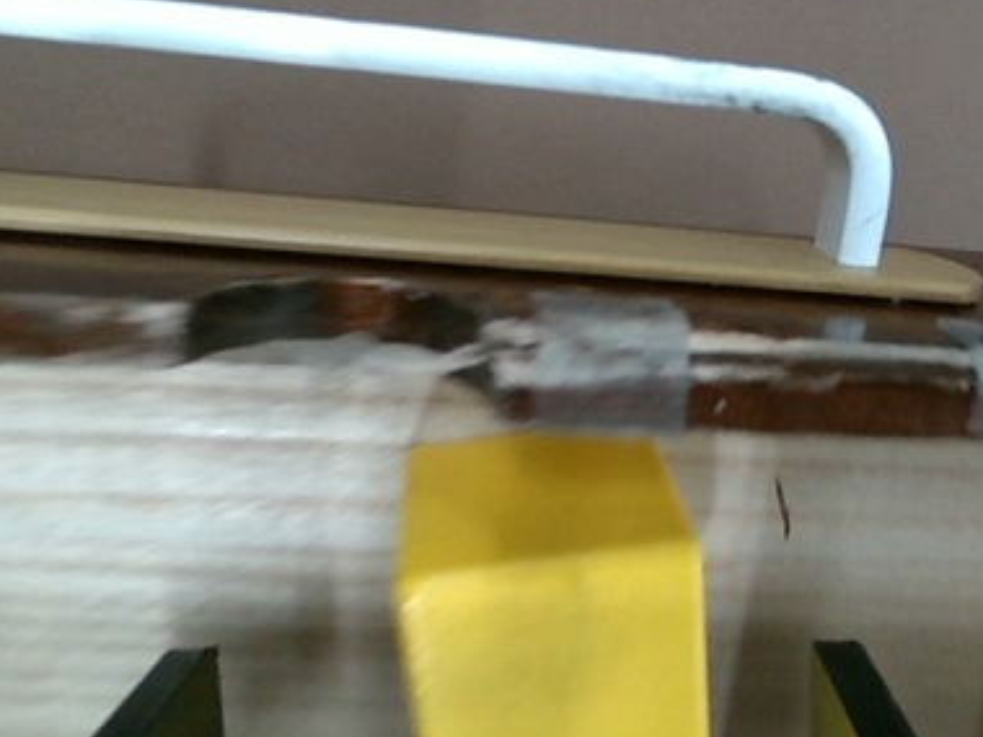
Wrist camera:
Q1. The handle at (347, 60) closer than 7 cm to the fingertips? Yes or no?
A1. No.

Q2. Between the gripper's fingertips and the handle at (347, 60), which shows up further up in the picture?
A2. The handle at (347, 60).

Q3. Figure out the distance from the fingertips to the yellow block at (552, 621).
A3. 14 mm.

